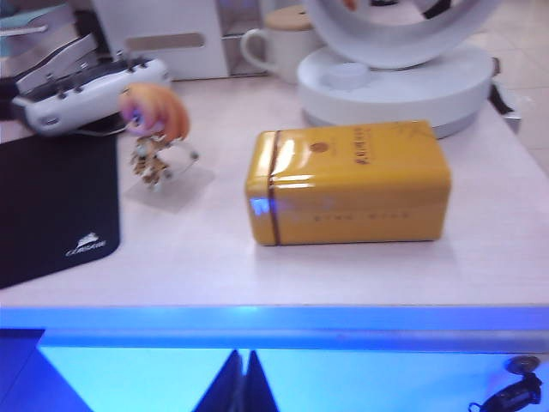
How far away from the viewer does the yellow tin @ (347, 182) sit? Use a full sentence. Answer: The yellow tin @ (347, 182) lies at roughly 9.9 inches from the camera.
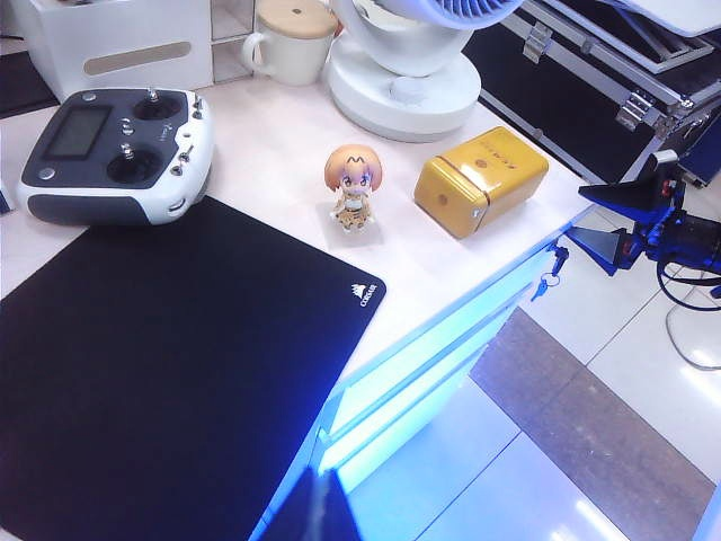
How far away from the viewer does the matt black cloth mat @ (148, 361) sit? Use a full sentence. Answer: The matt black cloth mat @ (148, 361) lies at roughly 16.1 inches from the camera.
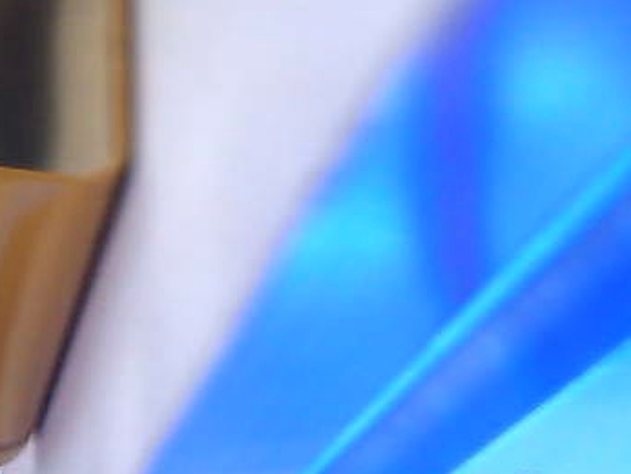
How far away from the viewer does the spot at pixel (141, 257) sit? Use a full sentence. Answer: The spot at pixel (141, 257) lies at roughly 5.4 inches from the camera.
